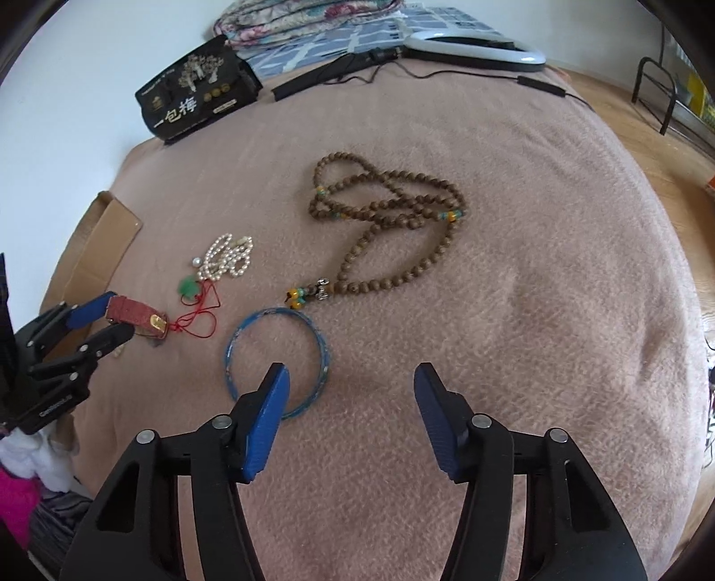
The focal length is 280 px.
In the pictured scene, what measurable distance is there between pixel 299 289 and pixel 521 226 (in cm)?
14.8

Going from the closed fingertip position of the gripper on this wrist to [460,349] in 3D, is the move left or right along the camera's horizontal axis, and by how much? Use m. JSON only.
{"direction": "right", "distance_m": 0.055}

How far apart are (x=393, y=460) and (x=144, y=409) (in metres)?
0.202

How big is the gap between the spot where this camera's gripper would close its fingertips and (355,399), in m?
0.018

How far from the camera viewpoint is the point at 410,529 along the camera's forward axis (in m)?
0.099

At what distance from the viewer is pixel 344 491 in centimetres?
11.7

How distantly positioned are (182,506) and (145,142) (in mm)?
779

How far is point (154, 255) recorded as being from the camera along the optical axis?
0.800ft

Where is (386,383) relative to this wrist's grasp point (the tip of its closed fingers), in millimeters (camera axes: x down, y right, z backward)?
(7, 17, -7)

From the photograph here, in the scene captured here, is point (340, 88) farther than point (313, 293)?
Yes

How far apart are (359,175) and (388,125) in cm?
8.3

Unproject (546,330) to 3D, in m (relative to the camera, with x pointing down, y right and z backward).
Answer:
(0.018, 0.105, -0.122)

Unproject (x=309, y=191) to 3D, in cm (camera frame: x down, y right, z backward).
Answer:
(-8.5, -3.4, -20.8)

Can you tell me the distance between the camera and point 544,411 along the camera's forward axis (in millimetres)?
105

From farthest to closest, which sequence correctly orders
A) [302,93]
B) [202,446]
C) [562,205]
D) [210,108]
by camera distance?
[210,108] → [302,93] → [562,205] → [202,446]

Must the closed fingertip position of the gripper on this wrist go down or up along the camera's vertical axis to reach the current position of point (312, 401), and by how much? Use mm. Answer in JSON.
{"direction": "down", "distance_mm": 20}

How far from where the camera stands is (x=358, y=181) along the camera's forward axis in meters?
0.198

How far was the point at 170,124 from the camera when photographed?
0.362m

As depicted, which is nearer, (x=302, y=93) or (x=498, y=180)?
(x=498, y=180)

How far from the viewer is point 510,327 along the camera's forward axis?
0.423ft

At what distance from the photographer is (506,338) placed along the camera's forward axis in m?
0.127

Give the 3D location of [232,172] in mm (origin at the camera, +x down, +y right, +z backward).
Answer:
(-139, -133, -263)

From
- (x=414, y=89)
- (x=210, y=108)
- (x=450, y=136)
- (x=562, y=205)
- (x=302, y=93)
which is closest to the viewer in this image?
(x=562, y=205)

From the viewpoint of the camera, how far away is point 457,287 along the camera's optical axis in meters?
0.146

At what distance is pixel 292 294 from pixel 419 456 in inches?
4.58

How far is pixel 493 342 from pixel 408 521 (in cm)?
10.3

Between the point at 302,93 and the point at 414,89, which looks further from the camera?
the point at 302,93
